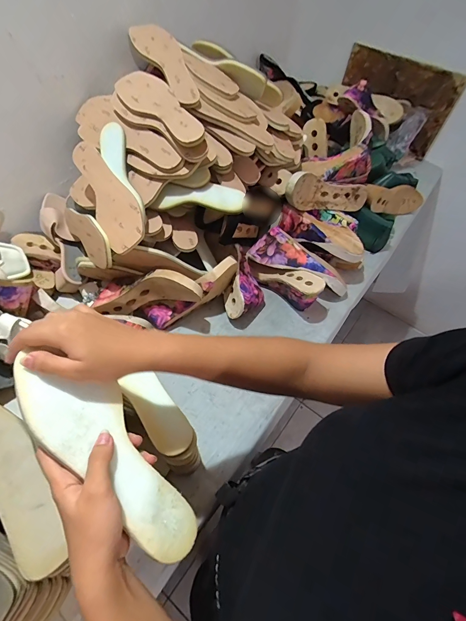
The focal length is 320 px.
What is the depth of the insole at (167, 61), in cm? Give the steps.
Endpoints: (132, 26), (198, 102)
Actual span ≈ 20.6 cm
Span in the image = √((198 − 132)² + (102 − 26)²) = 101 px
Distance = focal length × actual span ÷ span in the image = 320 × 20.6 ÷ 101 = 65.3 cm
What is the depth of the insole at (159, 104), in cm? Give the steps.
Endpoints: (116, 81), (203, 137)
Actual span ≈ 19.3 cm
Span in the image = √((203 − 116)² + (137 − 81)²) = 103 px
Distance = focal length × actual span ÷ span in the image = 320 × 19.3 ÷ 103 = 60.0 cm
